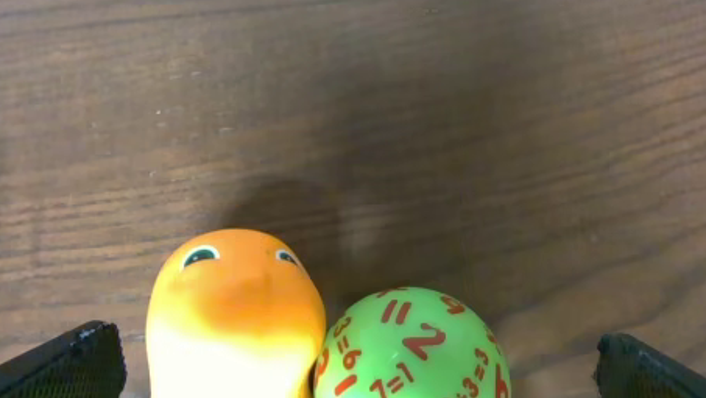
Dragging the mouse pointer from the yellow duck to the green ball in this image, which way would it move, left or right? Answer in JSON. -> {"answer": "right"}
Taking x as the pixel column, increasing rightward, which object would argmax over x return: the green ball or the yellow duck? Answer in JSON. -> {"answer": "the green ball"}
